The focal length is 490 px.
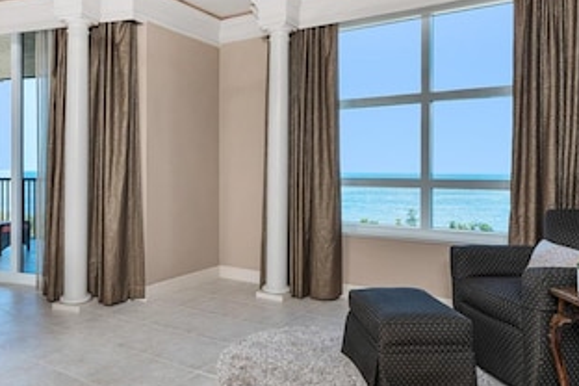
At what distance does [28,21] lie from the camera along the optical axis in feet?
13.0

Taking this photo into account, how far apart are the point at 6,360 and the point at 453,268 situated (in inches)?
107

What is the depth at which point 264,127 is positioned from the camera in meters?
4.65

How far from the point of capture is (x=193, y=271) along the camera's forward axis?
4.58 m

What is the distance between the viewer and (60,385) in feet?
8.05

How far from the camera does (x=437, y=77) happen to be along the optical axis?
4.12m

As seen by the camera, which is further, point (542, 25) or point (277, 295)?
point (277, 295)

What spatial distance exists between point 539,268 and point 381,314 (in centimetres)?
79

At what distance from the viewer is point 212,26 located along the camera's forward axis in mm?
4630

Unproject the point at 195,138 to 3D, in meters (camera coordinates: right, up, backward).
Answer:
(-0.92, 0.53, -4.54)

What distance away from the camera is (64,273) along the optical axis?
3934 mm

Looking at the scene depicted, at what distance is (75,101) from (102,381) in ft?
7.43

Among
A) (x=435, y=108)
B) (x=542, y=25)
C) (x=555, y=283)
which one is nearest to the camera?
(x=555, y=283)

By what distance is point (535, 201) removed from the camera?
3488 millimetres

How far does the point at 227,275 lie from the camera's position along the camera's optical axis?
16.0ft

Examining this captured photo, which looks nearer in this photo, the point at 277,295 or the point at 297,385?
the point at 297,385

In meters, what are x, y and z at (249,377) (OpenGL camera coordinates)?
(-0.23, -0.97, -2.63)

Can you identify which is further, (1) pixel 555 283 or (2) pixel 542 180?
(2) pixel 542 180

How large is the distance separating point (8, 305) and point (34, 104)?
1.79 metres

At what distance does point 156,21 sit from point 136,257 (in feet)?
6.59

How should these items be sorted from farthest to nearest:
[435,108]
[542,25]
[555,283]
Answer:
[435,108] → [542,25] → [555,283]

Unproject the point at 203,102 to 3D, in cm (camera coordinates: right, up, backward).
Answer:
(-87, 88, -463)

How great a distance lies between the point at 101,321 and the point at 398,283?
237 cm
